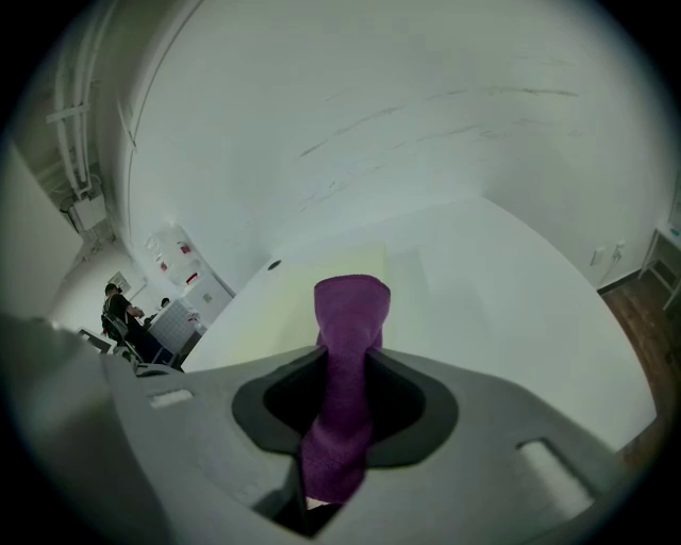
How much larger is the depth of the point at <348, 185> than that of the point at <259, 309>?
3 in.
the point at <333, 335> or the point at <297, 207> nearer to camera
The point at <333, 335>.
The cloth — depth? If something is missing from the image, reply 'N/A'.
4 in.
